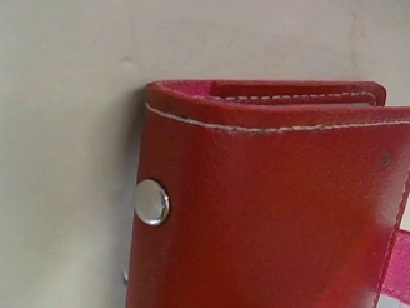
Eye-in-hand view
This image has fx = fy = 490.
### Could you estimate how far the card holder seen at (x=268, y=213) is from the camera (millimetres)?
About 79 mm from the camera.

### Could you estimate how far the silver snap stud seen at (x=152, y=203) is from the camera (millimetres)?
About 72 mm from the camera.

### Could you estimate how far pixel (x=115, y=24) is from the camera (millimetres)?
About 68 mm from the camera.

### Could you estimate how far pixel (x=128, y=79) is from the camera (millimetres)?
About 72 mm from the camera.

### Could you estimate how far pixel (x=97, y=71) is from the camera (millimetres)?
About 68 mm from the camera.

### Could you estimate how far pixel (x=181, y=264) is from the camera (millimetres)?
About 73 mm from the camera.

